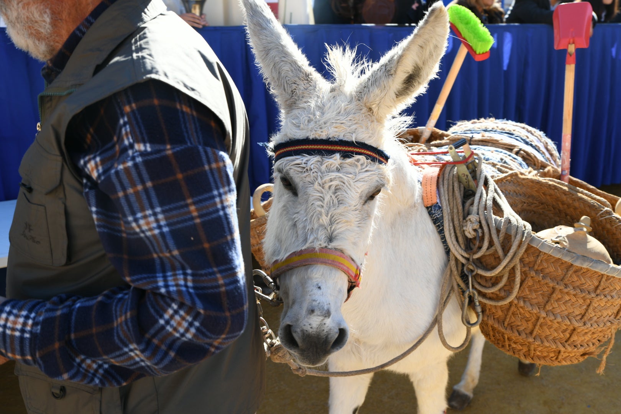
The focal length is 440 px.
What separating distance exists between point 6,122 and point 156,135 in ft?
10.2

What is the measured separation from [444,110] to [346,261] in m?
4.01

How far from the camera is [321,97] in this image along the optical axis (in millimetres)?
1347

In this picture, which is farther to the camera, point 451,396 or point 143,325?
point 451,396

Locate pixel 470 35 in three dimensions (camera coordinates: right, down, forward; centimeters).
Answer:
(102, -110, 279)

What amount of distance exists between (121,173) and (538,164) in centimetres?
264

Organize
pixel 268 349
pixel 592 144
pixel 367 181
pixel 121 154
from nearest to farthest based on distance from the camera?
pixel 121 154 < pixel 367 181 < pixel 268 349 < pixel 592 144

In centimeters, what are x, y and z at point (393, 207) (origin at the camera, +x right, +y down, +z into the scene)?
(31, 0, 161)

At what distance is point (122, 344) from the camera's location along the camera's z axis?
80 cm

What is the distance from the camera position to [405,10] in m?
4.98

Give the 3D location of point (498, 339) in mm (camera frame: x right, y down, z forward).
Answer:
(749, 529, 1737)

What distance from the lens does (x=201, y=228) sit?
788 millimetres

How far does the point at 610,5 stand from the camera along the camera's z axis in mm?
5750

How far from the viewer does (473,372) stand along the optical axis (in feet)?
9.15

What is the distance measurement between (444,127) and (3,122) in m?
4.06

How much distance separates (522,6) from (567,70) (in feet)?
10.6

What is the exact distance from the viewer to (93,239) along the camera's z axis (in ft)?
3.00

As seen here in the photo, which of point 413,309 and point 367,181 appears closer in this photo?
point 367,181

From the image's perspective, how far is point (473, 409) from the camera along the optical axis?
8.99ft

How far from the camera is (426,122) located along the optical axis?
4660 mm

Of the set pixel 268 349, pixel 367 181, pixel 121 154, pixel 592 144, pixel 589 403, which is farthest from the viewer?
pixel 592 144

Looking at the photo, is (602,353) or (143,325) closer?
(143,325)

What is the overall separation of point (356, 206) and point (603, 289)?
3.16ft
